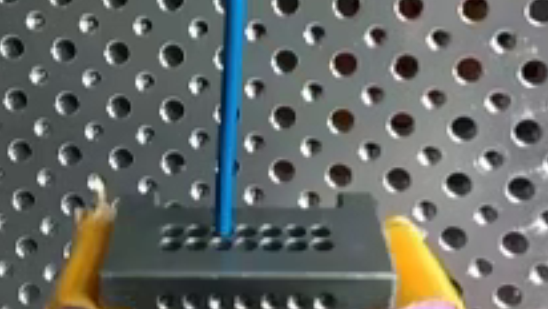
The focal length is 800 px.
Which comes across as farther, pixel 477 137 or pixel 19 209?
pixel 19 209

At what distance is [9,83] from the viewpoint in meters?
0.29

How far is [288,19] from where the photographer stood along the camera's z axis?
0.27 meters

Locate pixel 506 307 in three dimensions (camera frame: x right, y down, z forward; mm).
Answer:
(82, 54, 291)

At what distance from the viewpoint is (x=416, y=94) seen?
27.0 centimetres

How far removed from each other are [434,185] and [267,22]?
80mm

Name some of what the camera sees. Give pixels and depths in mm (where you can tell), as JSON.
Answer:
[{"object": "connector", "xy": [248, 251]}, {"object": "perforated table", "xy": [530, 51], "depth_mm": 260}]

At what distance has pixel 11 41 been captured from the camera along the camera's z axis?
0.945 ft

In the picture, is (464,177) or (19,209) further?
(19,209)

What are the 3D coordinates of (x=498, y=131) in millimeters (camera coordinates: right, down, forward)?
(74, -8, 270)

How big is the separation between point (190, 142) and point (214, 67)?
0.097 ft

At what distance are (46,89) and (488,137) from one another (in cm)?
15.7

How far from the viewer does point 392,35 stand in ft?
0.87

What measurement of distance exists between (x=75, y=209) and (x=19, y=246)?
0.098 ft

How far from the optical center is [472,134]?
274 millimetres

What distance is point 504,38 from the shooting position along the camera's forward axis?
0.870ft

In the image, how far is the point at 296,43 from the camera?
270 mm

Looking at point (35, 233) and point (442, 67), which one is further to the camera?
point (35, 233)
